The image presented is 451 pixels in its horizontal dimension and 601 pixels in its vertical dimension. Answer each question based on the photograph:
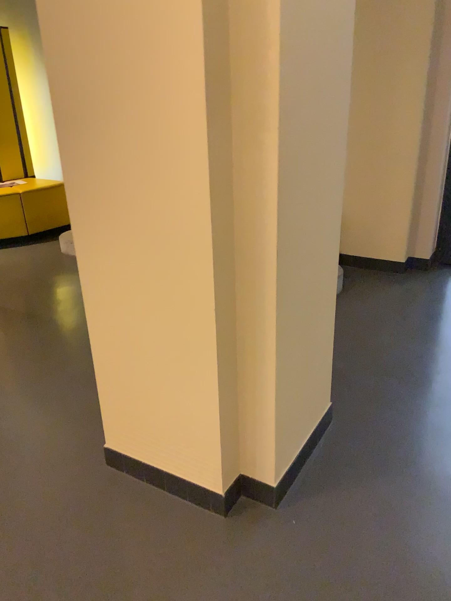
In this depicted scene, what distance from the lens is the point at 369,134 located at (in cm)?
351

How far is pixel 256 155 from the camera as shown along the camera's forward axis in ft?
4.33

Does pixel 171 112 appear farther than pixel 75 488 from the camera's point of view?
No

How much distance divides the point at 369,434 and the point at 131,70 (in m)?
1.66

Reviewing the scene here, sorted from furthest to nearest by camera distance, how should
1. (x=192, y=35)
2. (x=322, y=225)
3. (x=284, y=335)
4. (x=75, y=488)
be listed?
(x=75, y=488), (x=322, y=225), (x=284, y=335), (x=192, y=35)

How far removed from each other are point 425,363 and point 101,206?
1909 mm

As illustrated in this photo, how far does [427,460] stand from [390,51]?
8.60 feet

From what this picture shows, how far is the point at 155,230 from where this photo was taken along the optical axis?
4.73 ft

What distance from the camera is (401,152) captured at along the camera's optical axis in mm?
3494

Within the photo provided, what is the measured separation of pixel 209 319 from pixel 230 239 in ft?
0.79

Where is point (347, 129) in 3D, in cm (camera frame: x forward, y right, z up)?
(354, 87, 117)

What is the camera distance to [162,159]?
4.41 feet

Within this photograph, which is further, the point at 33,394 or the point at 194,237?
the point at 33,394

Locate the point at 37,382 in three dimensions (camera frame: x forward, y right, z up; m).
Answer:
(2.56, -0.96, -0.46)

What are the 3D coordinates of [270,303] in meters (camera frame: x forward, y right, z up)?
(1.49, 0.14, -0.03)

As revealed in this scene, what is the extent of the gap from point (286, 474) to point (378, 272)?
93.2 inches

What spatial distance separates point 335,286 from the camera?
2.18 meters

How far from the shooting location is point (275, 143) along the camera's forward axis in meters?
1.31

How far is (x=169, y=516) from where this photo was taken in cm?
174

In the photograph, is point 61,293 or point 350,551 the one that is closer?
point 350,551

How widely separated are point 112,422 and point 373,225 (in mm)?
2663

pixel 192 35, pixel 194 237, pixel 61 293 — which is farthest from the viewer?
pixel 61 293

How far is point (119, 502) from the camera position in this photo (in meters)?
1.81
